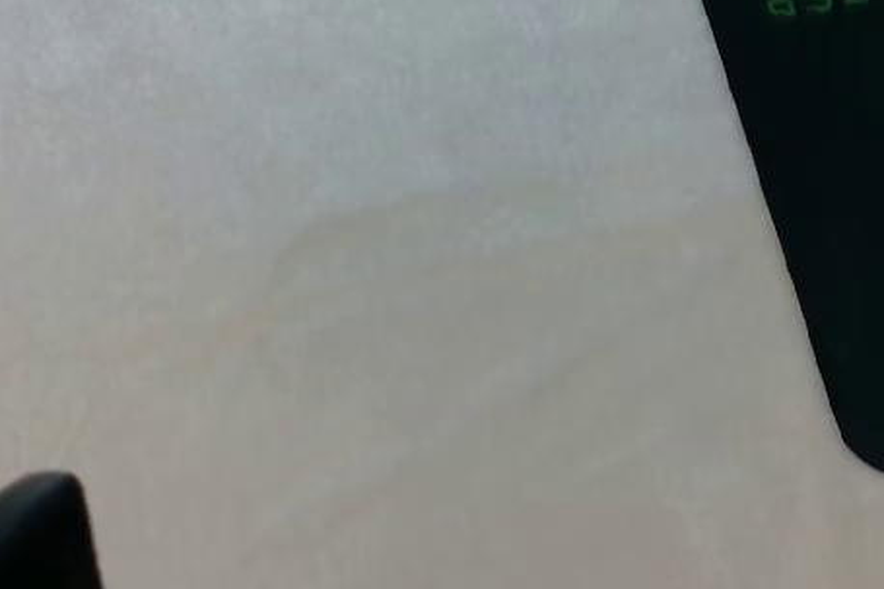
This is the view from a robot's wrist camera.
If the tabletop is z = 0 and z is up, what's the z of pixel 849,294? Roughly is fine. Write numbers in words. Zero inches
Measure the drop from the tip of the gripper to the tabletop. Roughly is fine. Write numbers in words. Nine inches
